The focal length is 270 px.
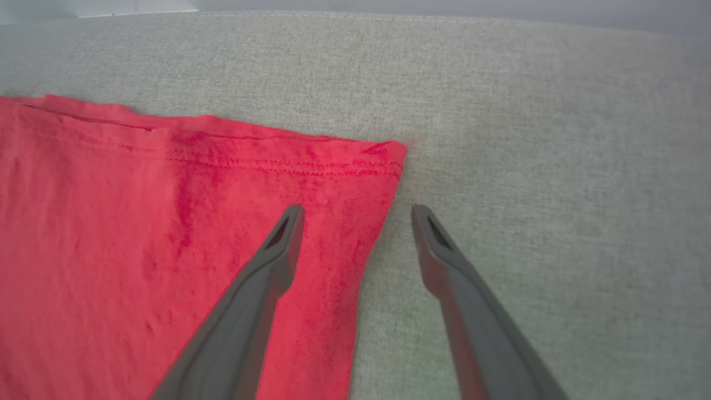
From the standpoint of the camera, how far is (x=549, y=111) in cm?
15.5

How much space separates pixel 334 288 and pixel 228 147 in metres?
0.114

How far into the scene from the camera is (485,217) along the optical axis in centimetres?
14.5

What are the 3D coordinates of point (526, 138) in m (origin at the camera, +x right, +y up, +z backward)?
(0.098, 0.033, -0.152)

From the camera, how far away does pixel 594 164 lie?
14.3cm

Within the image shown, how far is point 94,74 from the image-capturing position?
22.1 centimetres

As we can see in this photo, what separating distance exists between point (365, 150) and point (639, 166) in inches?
5.91

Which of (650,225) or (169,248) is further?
(169,248)

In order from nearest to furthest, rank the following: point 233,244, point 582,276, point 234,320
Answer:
point 234,320, point 582,276, point 233,244

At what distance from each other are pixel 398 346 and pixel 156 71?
0.860 feet

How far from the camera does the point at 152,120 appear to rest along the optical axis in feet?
0.642

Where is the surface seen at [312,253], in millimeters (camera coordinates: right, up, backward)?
(-24, -33, -155)

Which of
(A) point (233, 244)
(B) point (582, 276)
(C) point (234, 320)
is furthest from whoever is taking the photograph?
(A) point (233, 244)

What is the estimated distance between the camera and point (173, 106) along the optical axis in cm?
19.9

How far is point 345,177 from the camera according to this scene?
162 millimetres

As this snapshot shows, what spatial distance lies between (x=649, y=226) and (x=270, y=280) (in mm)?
186

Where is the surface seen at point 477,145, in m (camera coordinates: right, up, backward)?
(0.071, 0.029, -0.155)

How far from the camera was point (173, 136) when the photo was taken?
184 mm

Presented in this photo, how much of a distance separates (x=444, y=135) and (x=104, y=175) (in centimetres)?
23.8

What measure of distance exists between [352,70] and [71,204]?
22.3 centimetres

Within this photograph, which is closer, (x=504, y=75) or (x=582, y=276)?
(x=582, y=276)

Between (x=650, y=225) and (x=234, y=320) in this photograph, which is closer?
(x=234, y=320)

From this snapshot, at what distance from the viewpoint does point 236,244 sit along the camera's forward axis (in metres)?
0.163
